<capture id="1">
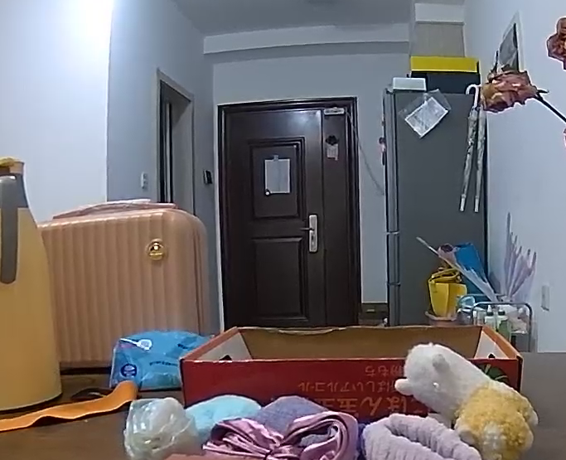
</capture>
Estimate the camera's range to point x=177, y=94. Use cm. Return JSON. {"answer_cm": 433}
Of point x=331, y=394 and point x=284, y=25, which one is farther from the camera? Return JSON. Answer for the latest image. {"answer": "point x=284, y=25"}
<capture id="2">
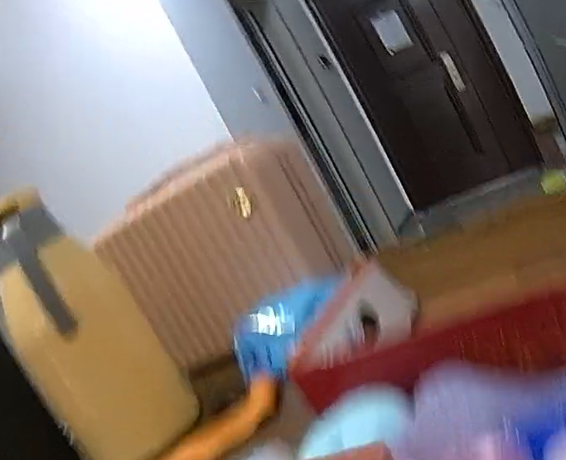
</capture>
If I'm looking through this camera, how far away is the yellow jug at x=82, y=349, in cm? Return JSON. {"answer_cm": 58}
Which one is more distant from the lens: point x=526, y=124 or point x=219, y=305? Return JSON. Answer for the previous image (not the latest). {"answer": "point x=219, y=305"}
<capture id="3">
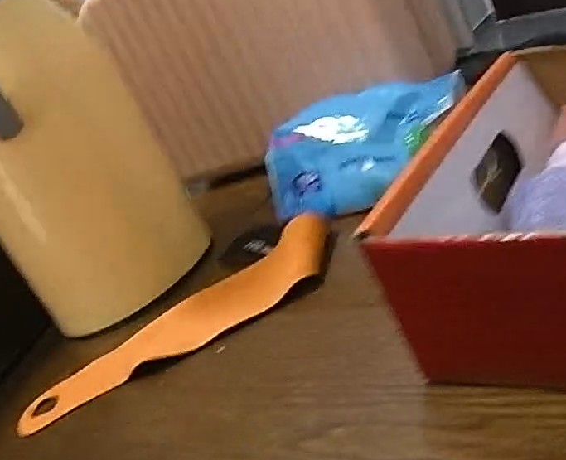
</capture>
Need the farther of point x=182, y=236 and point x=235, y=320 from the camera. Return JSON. {"answer": "point x=182, y=236"}
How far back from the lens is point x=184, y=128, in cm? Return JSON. {"answer_cm": 58}
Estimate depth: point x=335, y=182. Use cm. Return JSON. {"answer_cm": 40}
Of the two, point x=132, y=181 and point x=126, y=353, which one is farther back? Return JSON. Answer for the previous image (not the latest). {"answer": "point x=132, y=181"}
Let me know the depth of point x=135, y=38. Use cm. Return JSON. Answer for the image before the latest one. {"answer_cm": 300}
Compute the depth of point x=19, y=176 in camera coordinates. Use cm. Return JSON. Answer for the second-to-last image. {"answer_cm": 350}
